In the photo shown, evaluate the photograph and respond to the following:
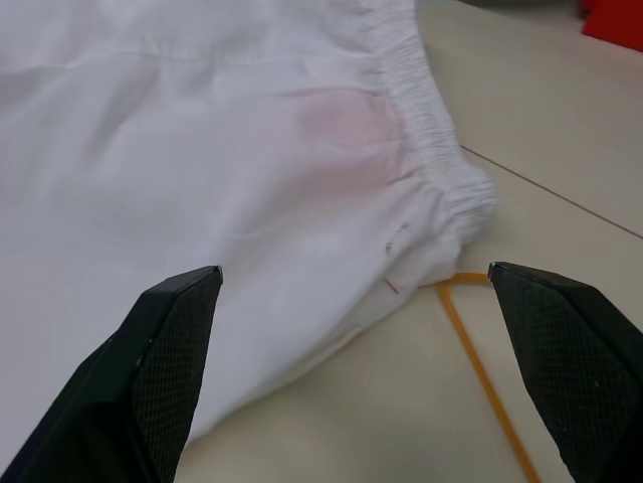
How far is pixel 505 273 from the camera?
96 millimetres

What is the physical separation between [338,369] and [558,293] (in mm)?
114

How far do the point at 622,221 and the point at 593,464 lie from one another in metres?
0.227

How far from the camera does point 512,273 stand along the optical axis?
0.093 m

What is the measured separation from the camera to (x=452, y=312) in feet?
0.633

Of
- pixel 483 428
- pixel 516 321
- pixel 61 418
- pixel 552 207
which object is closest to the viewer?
pixel 61 418

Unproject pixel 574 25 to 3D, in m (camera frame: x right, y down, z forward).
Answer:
(0.236, -0.197, 0.359)

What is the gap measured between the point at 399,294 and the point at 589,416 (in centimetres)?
11.7

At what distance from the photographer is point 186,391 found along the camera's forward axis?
2.98 inches

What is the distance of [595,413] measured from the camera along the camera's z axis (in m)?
0.064

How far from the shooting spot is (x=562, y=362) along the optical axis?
73 millimetres

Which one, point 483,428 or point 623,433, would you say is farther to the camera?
point 483,428

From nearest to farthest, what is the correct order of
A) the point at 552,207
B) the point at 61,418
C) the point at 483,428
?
the point at 61,418, the point at 483,428, the point at 552,207

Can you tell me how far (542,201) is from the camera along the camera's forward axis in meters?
0.236

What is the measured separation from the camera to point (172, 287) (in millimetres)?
79

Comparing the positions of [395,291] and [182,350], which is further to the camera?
[395,291]

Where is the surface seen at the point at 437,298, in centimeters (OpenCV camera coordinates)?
(6.0, 2.8, 19.6)

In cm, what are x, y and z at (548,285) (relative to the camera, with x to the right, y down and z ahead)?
(4.6, 0.9, 7.9)

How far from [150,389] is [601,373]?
7.2cm

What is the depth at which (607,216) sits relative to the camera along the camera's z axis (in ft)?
0.783

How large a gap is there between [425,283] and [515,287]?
0.101 metres

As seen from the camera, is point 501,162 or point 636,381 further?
point 501,162

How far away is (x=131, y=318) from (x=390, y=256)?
0.125m
